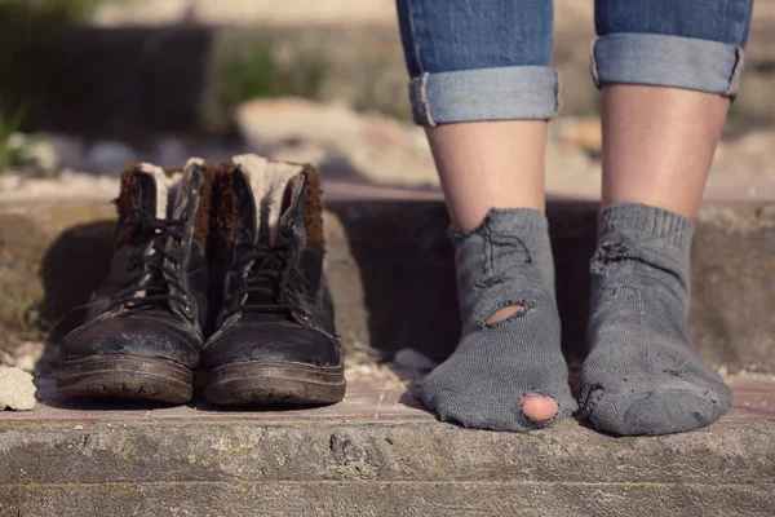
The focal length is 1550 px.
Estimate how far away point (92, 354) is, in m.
1.185
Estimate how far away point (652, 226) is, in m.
1.242
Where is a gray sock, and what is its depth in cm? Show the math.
Position in the image: (646, 328)
Edge pixels: (633, 204), (654, 432)
Size in the image = √((654 − 633)² + (432 − 204)²) = 229 px
Real size ≈ 17.7 cm
Depth = focal length × real size ÷ size in the image = 1550 × 17.7 ÷ 229 = 119.8 cm
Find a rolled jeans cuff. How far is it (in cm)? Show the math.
Position in the image: (485, 94)
Edge pixels: (411, 98), (557, 91)
Size in the image = √((557 − 411)² + (98 − 91)²) = 146 px
Real size ≈ 11.7 cm
Depth = focal length × real size ÷ size in the image = 1550 × 11.7 ÷ 146 = 124.2 cm
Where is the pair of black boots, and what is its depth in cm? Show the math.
Position in the image: (212, 290)
Edge pixels: (67, 393), (320, 207)
Size in the image = √((320 − 67)² + (393 − 207)²) = 314 px
Real size ≈ 25.6 cm
Depth = focal length × real size ÷ size in the image = 1550 × 25.6 ÷ 314 = 126.4 cm
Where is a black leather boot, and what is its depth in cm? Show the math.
Position in the image: (273, 290)
Edge pixels: (265, 160), (278, 401)
Size in the image = √((278 − 265)² + (401 − 160)²) = 241 px
Real size ≈ 19.6 cm
Depth = focal length × real size ÷ size in the image = 1550 × 19.6 ÷ 241 = 126.1 cm
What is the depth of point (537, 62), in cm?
126.0
